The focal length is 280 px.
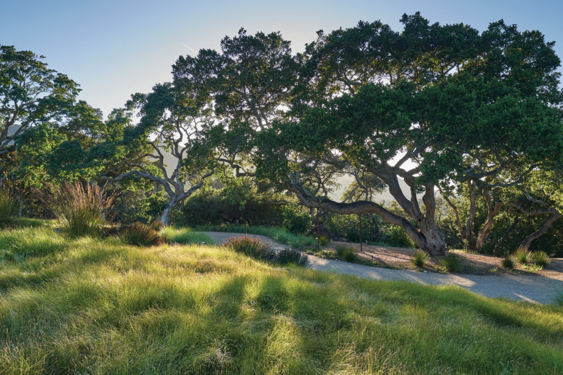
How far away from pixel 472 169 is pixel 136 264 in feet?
31.6

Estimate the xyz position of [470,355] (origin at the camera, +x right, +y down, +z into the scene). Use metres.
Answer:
(1.64, 1.46, 2.41)

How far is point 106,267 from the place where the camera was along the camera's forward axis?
4.05m

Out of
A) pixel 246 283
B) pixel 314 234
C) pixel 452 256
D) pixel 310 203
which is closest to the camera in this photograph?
pixel 246 283

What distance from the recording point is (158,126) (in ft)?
54.2

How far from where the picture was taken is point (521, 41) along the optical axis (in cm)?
937

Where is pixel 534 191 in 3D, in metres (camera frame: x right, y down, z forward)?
(10.67, 0.16, 11.77)

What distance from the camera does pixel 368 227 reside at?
1934 cm

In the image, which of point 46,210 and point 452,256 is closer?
point 452,256

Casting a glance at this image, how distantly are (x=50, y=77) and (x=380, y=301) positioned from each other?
946 inches

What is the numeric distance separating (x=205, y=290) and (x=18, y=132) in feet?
74.2

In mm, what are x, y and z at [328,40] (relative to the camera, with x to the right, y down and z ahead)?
(1880, -5891, 11141)

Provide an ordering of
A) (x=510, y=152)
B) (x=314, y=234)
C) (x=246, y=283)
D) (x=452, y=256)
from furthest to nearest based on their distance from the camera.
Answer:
(x=314, y=234) > (x=452, y=256) > (x=510, y=152) > (x=246, y=283)

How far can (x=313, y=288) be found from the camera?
3.88 m

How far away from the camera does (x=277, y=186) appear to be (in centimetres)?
1588

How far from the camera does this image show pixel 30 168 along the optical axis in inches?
579

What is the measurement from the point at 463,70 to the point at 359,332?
11411 mm

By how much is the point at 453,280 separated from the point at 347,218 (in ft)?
42.6

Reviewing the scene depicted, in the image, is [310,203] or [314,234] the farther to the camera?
[314,234]

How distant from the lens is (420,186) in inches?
332

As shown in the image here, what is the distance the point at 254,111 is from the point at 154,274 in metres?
10.6

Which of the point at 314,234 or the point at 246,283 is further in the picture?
the point at 314,234

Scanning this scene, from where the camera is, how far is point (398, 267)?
8852 millimetres
